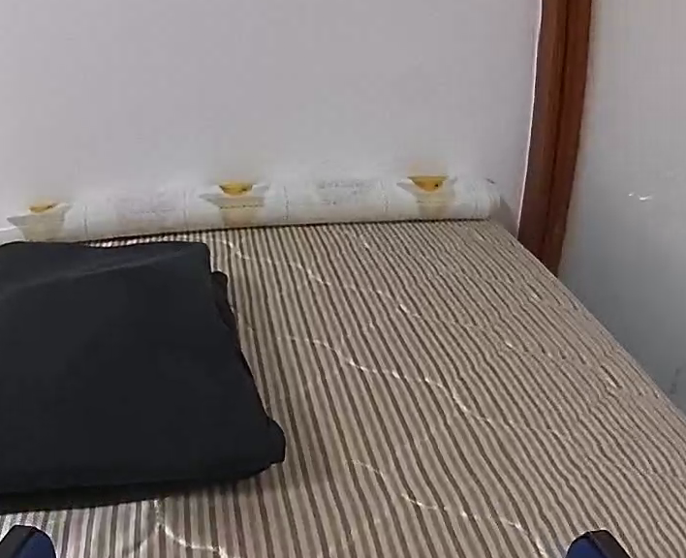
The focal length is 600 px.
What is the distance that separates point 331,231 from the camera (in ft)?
2.362

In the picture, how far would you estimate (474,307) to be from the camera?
0.564 metres

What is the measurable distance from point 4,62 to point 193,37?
0.241 m

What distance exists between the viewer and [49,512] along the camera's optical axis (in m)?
0.319

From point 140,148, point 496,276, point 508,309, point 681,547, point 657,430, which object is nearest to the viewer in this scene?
point 681,547

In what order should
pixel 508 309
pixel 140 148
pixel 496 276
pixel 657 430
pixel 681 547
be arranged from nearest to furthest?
pixel 681 547 → pixel 657 430 → pixel 508 309 → pixel 496 276 → pixel 140 148

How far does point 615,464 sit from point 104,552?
13.27 inches

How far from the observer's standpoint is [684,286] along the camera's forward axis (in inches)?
23.82

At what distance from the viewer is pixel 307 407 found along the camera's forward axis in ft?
1.397

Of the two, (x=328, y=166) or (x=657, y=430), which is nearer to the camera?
(x=657, y=430)

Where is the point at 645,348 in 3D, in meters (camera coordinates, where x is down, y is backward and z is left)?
(0.075, -0.674, -0.377)

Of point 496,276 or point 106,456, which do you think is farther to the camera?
point 496,276

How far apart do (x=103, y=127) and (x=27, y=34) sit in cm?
16.1

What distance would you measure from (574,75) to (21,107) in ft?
2.351

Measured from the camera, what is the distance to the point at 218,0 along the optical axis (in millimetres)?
666

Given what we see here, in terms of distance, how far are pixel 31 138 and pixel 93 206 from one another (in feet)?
0.427

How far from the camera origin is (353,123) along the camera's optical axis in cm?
76.5

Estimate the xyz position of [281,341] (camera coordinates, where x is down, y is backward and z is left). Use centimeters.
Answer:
(5.3, -50.6, 5.2)

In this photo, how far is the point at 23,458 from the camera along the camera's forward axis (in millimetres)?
317

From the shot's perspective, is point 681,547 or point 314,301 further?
point 314,301

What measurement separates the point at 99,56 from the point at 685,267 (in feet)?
2.389

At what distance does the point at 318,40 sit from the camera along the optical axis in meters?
0.712

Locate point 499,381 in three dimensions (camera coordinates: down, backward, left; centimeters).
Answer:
(7.8, -45.5, -12.3)
